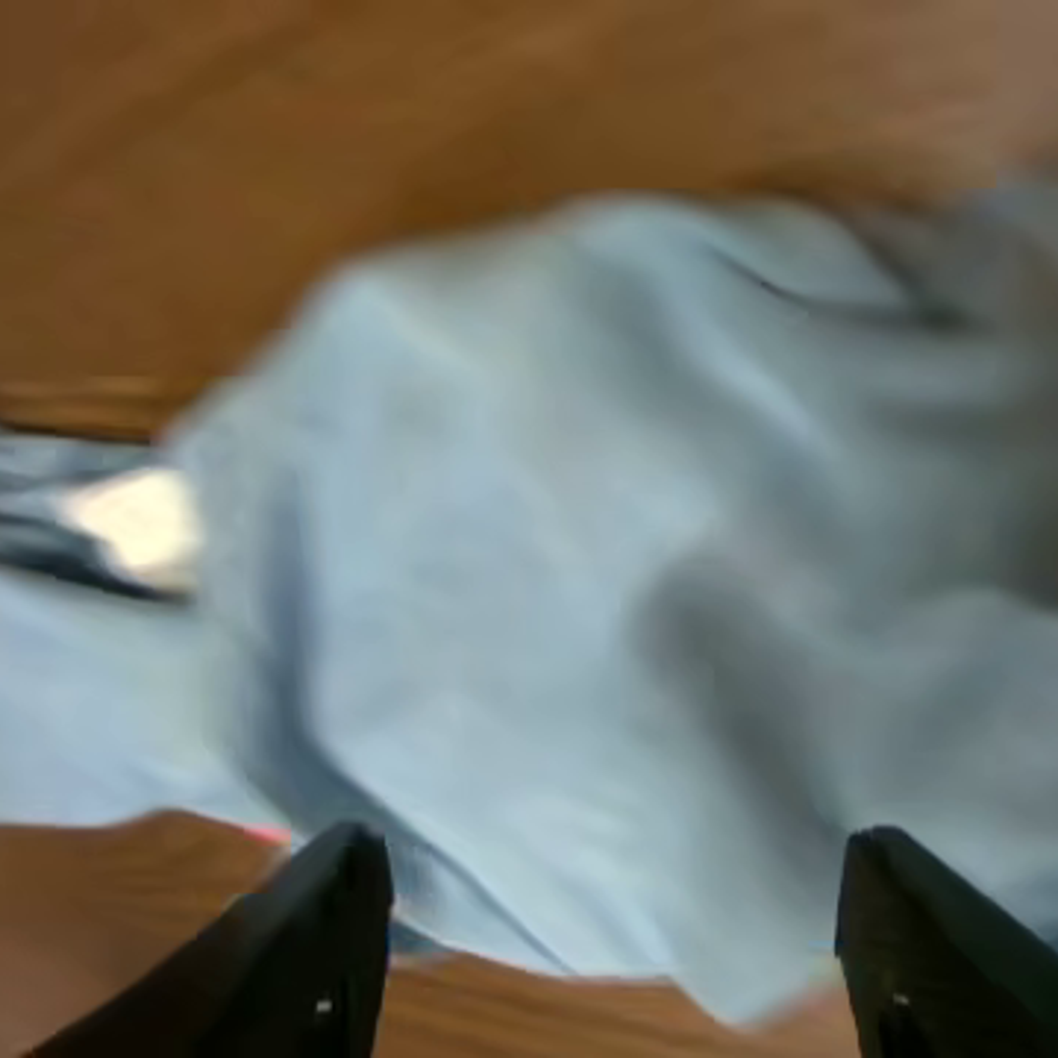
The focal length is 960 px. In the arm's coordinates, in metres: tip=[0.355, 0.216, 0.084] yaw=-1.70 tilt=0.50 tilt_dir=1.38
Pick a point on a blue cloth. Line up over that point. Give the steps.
Blue cloth: pixel (742, 589)
Spot straight below the gripper: (829, 588)
Gap right in the image ≈ -0.015 m
Gap up in the image ≈ -0.003 m
Image right, in the arm's axes = (cos(yaw), sin(yaw)) = (cos(-1.70), sin(-1.70)) = (-0.129, -0.992)
Image up, in the arm's axes = (-sin(yaw), cos(yaw)) = (0.992, -0.129)
Move = gap right × image right + gap up × image up = -0.015 × (-0.129, -0.992) + (-0.003) × (0.992, -0.129) = (-0.001, 0.015) m
Target = tip + move = (0.355, 0.216) + (-0.001, 0.015) = (0.354, 0.231) m
Distance to move = √((-0.001)² + 0.015²) = 0.015 m
Already lined up (within 0.02 m)? 0.015 < 0.02, so yes
